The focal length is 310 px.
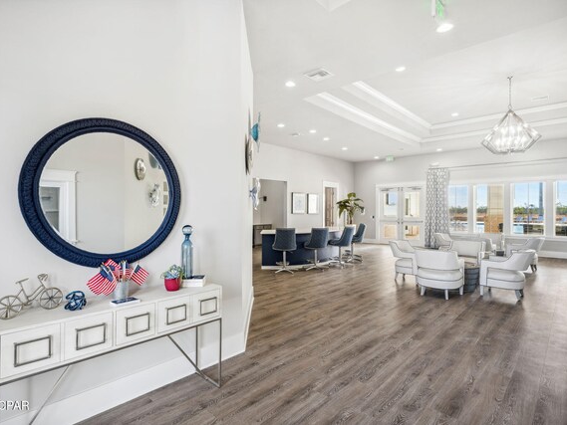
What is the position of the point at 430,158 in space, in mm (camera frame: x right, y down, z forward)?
(5139, -1879, 10791)

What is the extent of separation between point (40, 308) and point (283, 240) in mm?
4652

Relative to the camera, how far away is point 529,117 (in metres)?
7.24

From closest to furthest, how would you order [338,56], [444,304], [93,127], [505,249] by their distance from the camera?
[93,127] < [338,56] < [444,304] < [505,249]

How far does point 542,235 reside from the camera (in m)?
8.89

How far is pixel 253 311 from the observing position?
13.3ft

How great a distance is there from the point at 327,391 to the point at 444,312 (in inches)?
102

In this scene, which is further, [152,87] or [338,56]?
[338,56]

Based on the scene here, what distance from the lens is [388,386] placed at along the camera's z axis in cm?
238

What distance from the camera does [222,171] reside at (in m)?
2.74

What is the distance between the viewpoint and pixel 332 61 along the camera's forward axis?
3.92m

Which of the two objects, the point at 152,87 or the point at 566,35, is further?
the point at 566,35

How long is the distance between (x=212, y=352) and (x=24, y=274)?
1.52 m

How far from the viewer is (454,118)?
788cm

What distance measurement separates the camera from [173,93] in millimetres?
2447

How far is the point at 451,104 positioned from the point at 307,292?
202 inches

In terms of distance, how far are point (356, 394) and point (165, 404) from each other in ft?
4.50

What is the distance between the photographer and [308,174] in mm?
10721

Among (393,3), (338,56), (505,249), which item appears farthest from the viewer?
(505,249)

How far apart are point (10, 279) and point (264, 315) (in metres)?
2.71

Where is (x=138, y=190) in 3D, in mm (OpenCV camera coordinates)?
(-1098, -165, 2270)

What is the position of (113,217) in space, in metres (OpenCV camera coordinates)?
(-1.22, 0.04, 2.14)

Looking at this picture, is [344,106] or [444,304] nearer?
[444,304]
